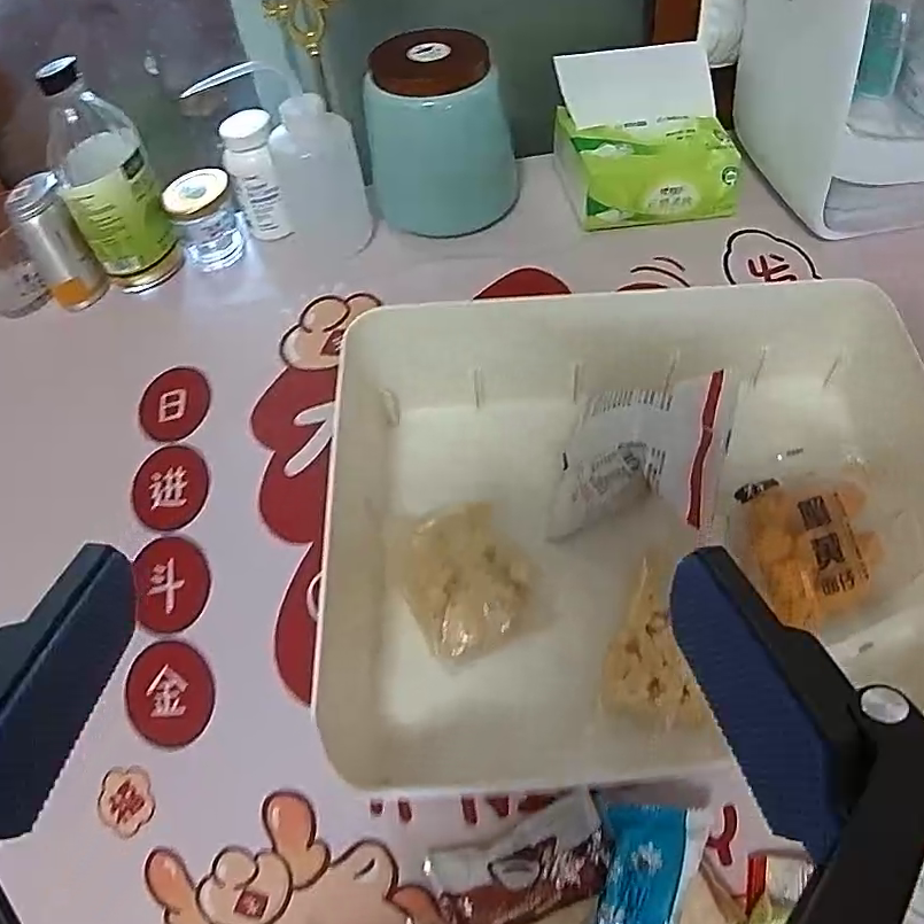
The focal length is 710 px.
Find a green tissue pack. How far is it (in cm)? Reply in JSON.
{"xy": [644, 150], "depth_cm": 47.2}
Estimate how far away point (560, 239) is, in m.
0.52
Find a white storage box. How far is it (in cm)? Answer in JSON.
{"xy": [459, 398], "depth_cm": 42.3}
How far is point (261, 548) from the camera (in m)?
0.39
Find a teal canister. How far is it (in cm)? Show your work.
Pixel: (441, 150)
Opposite edges: (367, 142), (506, 124)
Span in pixels = √((506 − 367)² + (142 − 124)²) = 140 px
Real span ≈ 10.0 cm
Distance = focal length × real span / span in pixels = 710 × 10.0 / 140 = 50.7 cm
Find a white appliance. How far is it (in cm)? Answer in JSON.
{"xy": [918, 93], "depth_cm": 37.8}
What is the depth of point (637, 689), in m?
0.28
